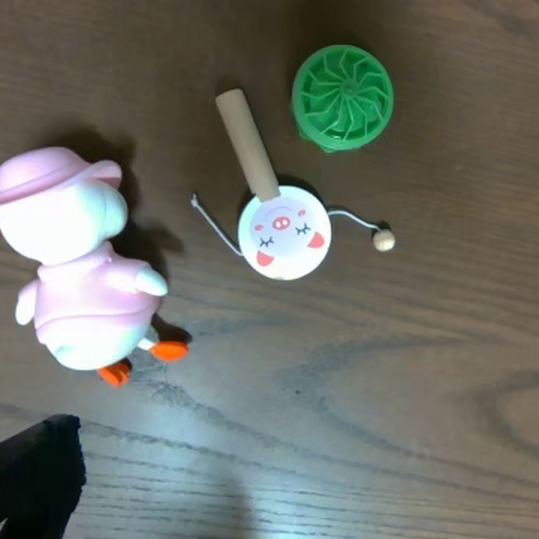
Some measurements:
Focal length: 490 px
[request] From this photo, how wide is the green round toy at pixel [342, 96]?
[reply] 5.1 cm
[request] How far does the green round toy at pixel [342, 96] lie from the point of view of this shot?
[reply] 23.9 cm
